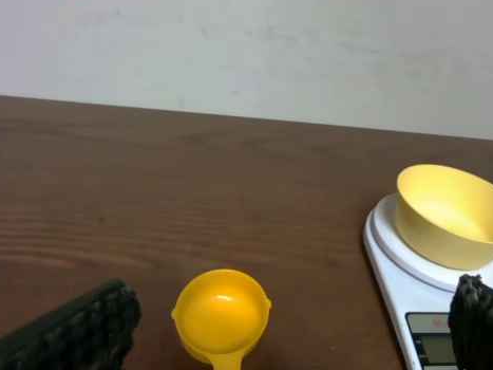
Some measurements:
(1) To get to the yellow scoop at 221,312, must the scale at 417,283 move right or left in the picture?
Solution: Left
(2) Along the gripper's pointing axis, does a displacement of 0.09 m leave the fingertips short of the plane level with the scale at 417,283?
Solution: Yes
